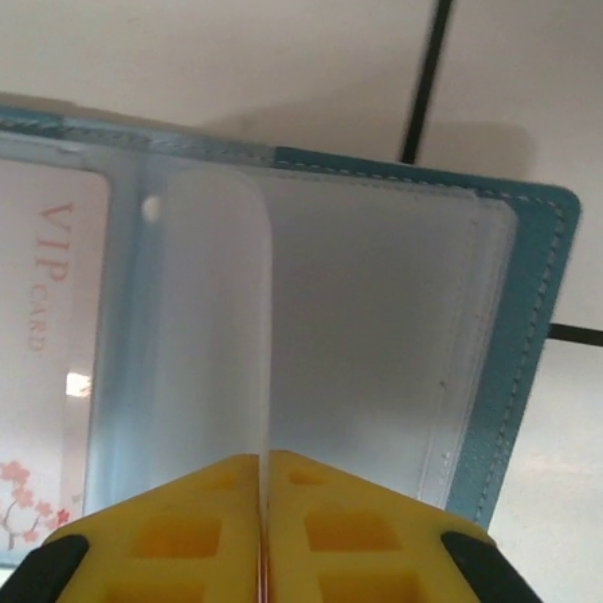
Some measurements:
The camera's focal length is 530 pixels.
Measured left/right from the fingertips, the card holder located at <520, 322> sits 58 millimetres right.
In the gripper's frame, the card holder located at <520, 322>'s up/down displacement from the approach line is 13 millimetres up.
Projected onto the approach axis, the distance from the fingertips to the card holder located at <520, 322> comes to 33 millimetres.
